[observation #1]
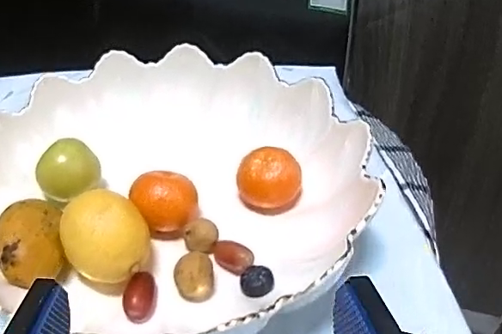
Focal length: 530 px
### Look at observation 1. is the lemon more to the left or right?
left

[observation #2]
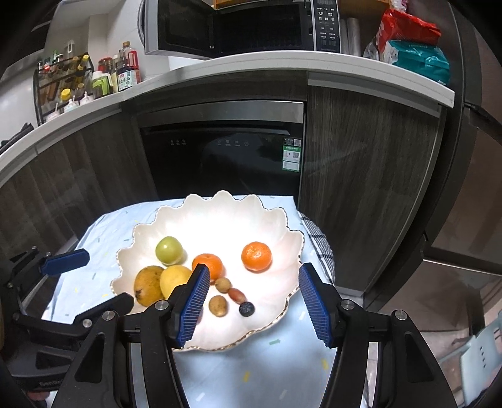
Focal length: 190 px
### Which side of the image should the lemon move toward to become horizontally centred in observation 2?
right

